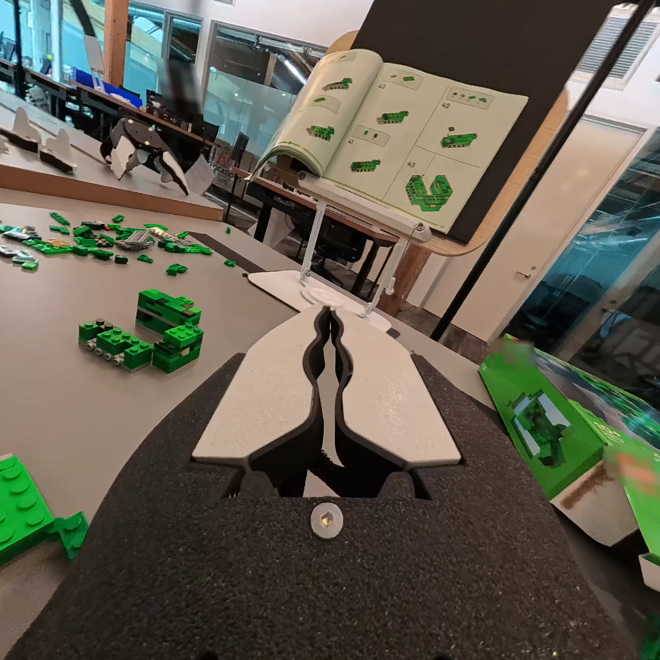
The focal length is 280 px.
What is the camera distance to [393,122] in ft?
1.22

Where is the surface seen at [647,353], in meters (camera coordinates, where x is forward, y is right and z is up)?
(2.443, 2.801, -0.205)

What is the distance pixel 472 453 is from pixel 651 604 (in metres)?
0.28

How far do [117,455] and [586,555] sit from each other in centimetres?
33.4

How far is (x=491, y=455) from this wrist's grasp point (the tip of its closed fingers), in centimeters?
9.6

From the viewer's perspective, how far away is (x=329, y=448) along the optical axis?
0.679 feet

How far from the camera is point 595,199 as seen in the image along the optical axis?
2.77 meters

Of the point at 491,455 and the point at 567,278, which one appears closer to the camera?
the point at 491,455

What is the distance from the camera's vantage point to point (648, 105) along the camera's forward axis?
2.45 meters

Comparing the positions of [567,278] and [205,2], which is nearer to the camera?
[567,278]

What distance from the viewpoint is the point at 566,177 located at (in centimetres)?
283.7

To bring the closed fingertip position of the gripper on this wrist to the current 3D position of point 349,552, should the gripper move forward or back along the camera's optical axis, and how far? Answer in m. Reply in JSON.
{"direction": "back", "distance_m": 0.098}

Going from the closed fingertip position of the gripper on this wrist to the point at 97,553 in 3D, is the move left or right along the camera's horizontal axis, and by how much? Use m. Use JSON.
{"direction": "left", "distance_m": 0.041}

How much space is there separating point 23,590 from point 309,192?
445 mm

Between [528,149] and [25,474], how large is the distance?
0.50 metres

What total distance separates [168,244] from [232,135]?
5633mm

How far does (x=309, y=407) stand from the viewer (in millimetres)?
75

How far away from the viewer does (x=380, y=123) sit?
37.6 centimetres

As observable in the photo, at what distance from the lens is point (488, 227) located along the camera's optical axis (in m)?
0.34

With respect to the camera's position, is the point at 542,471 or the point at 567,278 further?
the point at 567,278

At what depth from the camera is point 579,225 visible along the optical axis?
2839 mm

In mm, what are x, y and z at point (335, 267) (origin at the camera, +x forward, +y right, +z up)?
(3885, 75, 875)

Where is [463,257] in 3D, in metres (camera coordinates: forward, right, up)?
(3.430, 1.650, 0.901)

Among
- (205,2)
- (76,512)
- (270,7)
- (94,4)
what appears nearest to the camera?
(76,512)

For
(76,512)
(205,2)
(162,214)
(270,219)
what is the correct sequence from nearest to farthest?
(76,512), (162,214), (270,219), (205,2)

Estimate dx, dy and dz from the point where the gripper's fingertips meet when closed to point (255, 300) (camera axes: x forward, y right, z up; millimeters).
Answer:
(239, -102, 31)

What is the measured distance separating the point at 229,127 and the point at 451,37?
18.813 feet
